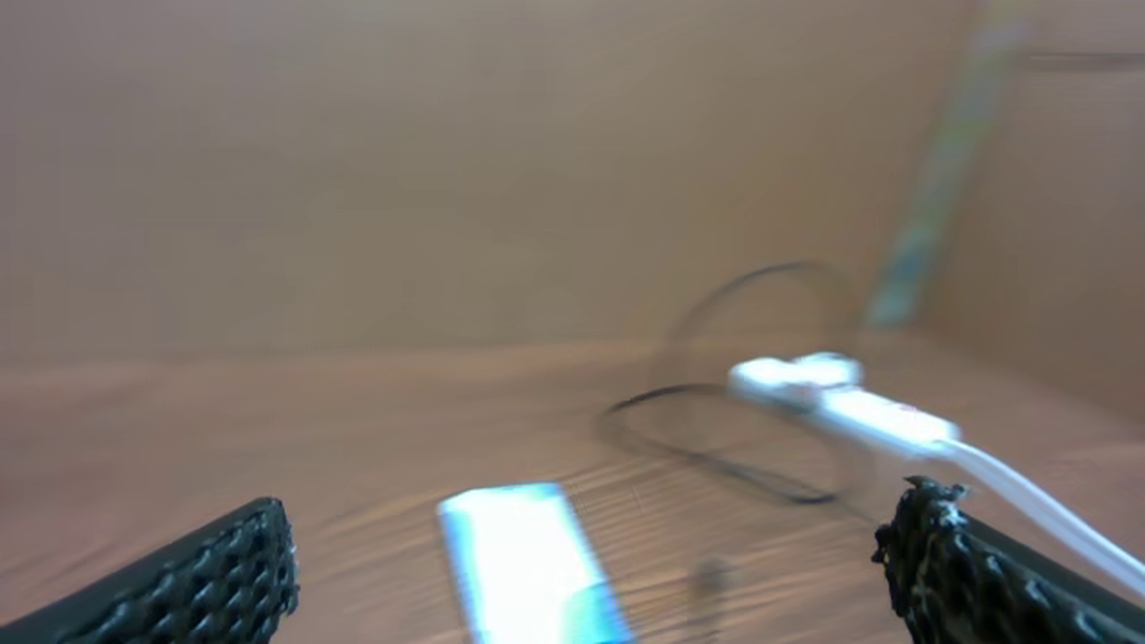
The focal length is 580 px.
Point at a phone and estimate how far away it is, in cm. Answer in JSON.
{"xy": [534, 589], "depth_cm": 34.3}
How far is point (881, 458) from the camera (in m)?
0.569
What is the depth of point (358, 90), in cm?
53.4
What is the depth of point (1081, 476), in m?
0.600
